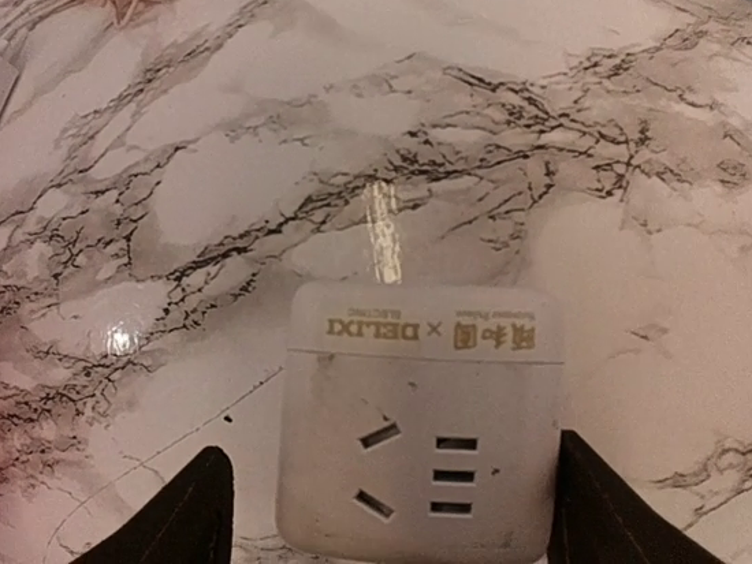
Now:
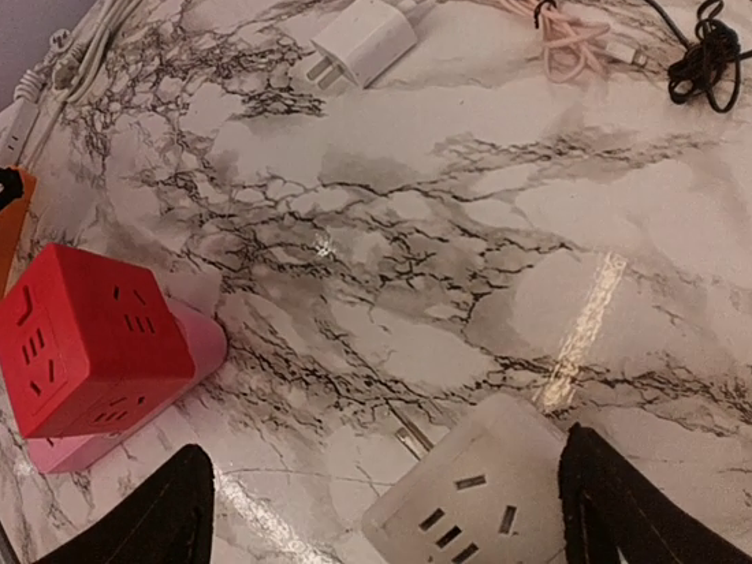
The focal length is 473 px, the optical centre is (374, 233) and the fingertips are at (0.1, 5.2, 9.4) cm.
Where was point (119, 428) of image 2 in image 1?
out of view
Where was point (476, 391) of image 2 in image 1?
[167, 317]
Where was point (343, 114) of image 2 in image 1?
out of view
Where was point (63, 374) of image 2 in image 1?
out of view
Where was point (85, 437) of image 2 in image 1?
out of view
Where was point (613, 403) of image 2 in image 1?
[289, 246]
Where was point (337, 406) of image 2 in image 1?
[78, 413]
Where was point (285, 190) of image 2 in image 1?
out of view
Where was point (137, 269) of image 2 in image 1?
out of view
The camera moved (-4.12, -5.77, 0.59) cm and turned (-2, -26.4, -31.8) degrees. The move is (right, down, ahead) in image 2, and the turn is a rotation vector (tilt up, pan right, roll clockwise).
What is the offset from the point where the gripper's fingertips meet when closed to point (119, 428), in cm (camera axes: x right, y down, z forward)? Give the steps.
In image 1: out of view, so can't triangulate
Depth by eye ≈ 18.1 cm
Right of the camera ≈ -11.6 cm
Down from the camera ≈ 8.9 cm
From the fingertips = (right, down, depth) − fingertips = (-11.6, 8.9, 18.1) − (0.1, 5.2, 9.4) = (-11.7, 3.7, 8.7) cm
Between the fingers? no
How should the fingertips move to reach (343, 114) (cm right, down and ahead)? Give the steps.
In image 1: out of view, so can't triangulate
Depth by eye ≈ 25.0 cm
Right of the camera = (x − centre x) × depth / focal length = (343 − 374) × 25.0 / 473 = -1.6 cm
Down from the camera = (y − centre y) × depth / focal length = (114 − 233) × 25.0 / 473 = -6.3 cm
From the fingertips = (right, down, depth) − fingertips = (-1.6, -6.3, 25.0) − (0.1, 5.2, 9.4) = (-1.7, -11.5, 15.6) cm
Between the fingers? no
